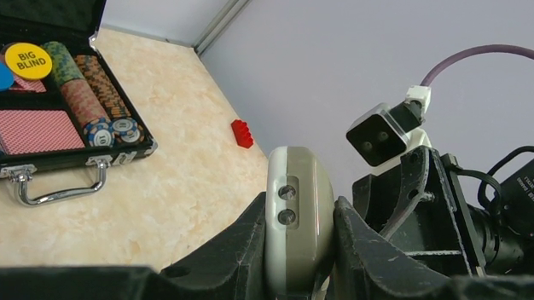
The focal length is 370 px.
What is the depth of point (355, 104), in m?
0.830
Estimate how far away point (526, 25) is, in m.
0.673
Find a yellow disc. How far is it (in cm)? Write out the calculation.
Location: (28, 60)
Endpoints: (28, 43), (28, 79)
Size in the image = 79 - 43 = 36 px
Physical size ≈ 4.9 cm
Distance = focal length · physical size / size in the image = 370 · 4.9 / 36 = 50.4 cm
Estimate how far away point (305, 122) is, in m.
0.889
